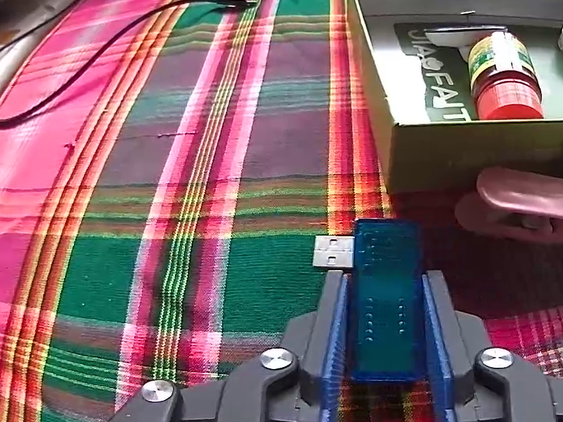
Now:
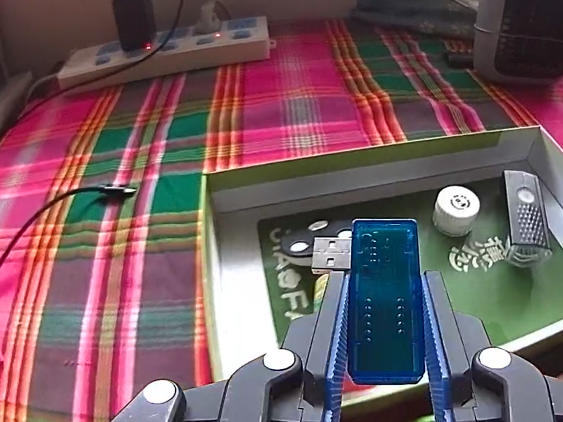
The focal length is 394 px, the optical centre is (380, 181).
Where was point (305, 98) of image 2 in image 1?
out of view
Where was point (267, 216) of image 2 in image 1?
[403, 22]
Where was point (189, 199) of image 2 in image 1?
[317, 8]
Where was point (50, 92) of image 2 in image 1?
out of view
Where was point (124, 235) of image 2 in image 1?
[245, 31]
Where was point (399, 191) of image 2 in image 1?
[525, 23]
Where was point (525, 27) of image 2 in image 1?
out of view
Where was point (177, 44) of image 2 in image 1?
out of view
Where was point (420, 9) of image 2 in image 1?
out of view
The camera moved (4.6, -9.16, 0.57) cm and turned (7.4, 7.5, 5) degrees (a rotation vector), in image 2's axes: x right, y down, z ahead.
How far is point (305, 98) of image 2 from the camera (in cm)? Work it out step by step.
Same point in image 1: out of view, so can't triangulate
Depth: about 33.6 cm
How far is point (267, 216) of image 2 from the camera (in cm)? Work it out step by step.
Same point in image 1: (403, 22)
Lens distortion: too large to triangulate
Depth: about 23.9 cm
